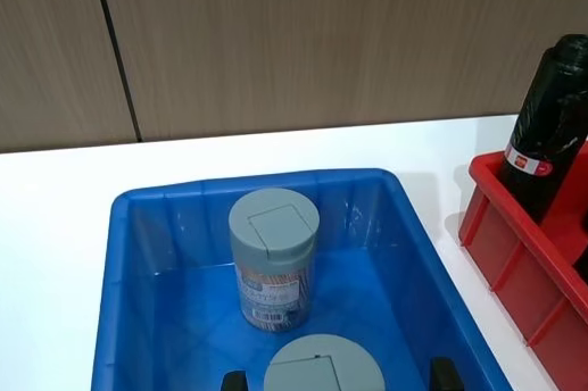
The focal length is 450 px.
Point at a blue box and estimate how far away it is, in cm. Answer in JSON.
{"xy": [175, 332], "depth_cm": 28.5}
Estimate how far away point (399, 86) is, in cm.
46.3
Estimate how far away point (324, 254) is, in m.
0.341
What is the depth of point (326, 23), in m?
0.396
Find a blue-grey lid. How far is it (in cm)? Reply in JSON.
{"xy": [324, 383], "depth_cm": 18.4}
